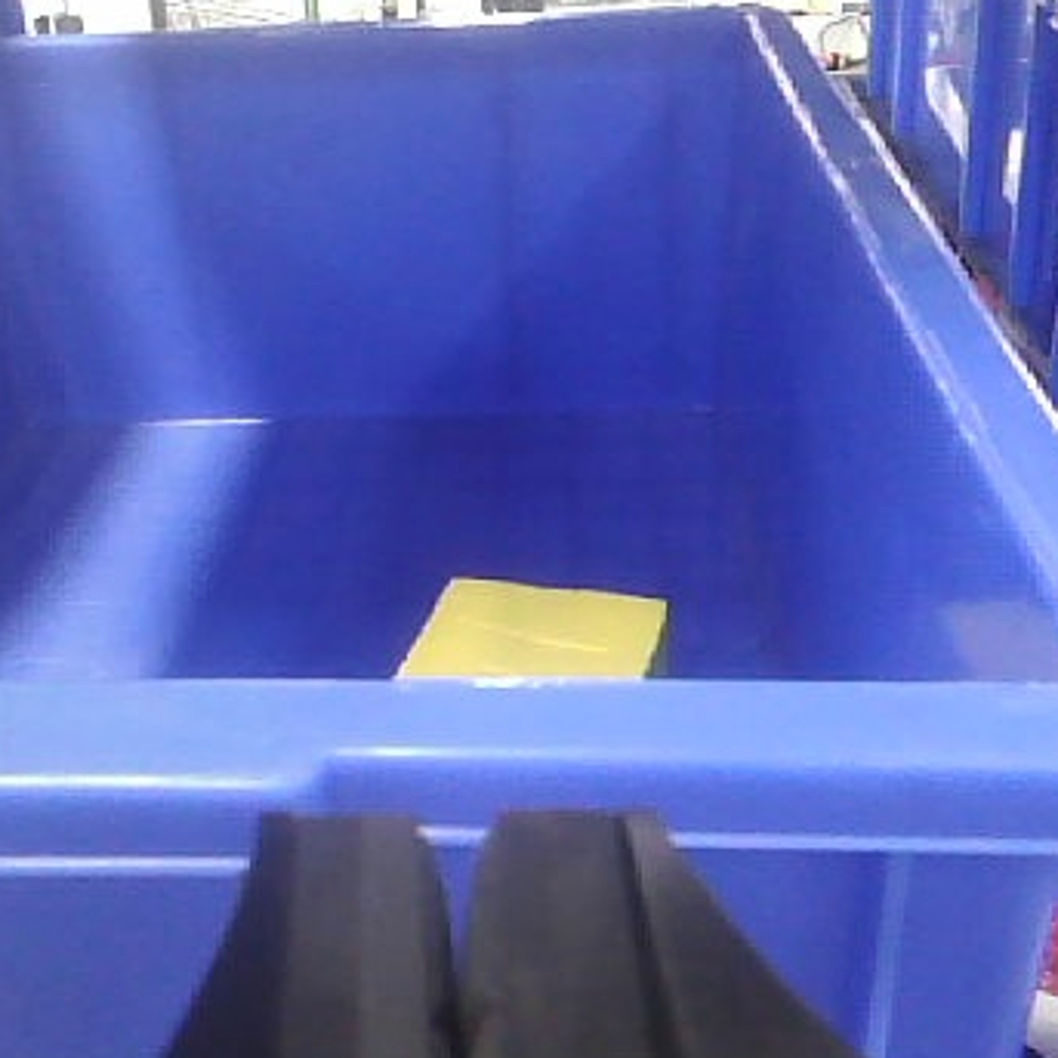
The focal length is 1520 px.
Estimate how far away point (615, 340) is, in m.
0.647
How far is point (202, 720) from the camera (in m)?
0.200
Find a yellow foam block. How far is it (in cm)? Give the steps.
Pixel: (535, 627)
Opposite edges: (424, 626), (664, 643)
Apparent size = sqrt((664 - 424)^2 + (643 - 626)^2) = 241 px
Actual size ≈ 6.4 cm
Distance = focal length * actual size / apparent size = 1520 * 6.4 / 241 = 40.4 cm
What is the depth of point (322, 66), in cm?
60.8
